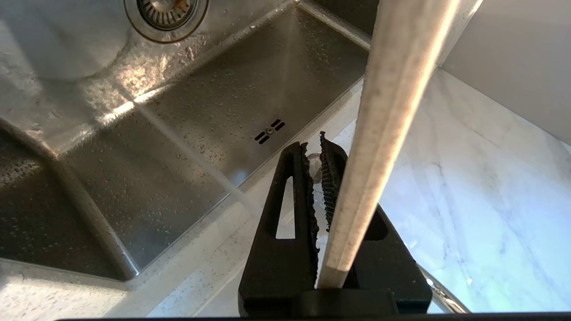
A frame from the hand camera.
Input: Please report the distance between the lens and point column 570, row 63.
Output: Approximately 46.5 centimetres.
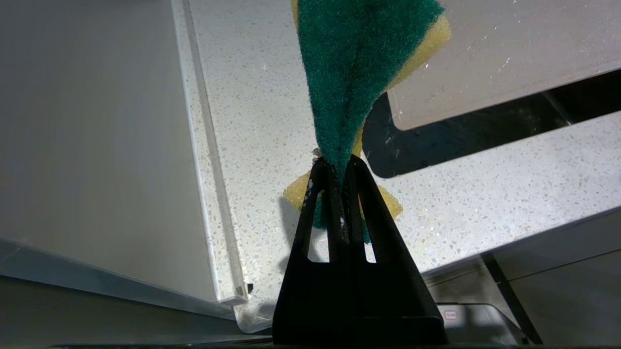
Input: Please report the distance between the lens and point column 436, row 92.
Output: Approximately 37.8 centimetres.
